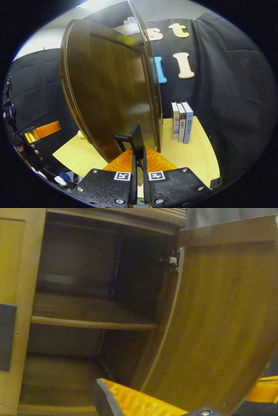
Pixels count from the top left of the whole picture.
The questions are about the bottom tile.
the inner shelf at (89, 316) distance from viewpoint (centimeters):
48.5
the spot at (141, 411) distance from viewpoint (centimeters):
12.0
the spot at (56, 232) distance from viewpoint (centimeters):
68.2
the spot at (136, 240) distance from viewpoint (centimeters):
66.4
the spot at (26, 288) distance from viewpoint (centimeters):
35.4
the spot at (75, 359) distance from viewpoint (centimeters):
85.6
